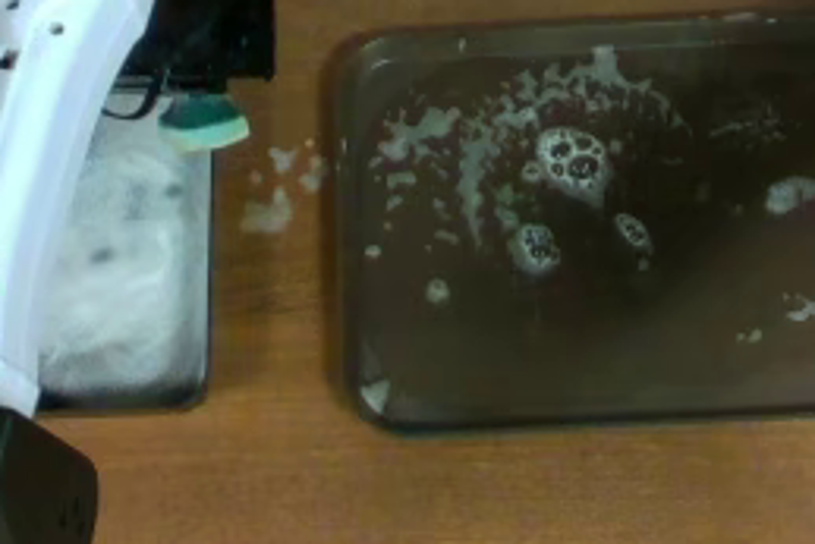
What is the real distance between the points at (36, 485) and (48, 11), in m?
0.166
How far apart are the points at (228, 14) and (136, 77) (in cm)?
5.4
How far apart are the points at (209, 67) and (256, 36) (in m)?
0.028
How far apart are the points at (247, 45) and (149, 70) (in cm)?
4.9
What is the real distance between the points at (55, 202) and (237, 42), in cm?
21.2
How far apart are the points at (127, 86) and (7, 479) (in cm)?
29.6
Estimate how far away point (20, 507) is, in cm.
47.6
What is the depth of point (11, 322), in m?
0.484
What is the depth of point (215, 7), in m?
0.680
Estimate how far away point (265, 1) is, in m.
0.713
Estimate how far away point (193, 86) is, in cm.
72.4
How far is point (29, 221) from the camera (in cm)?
49.7
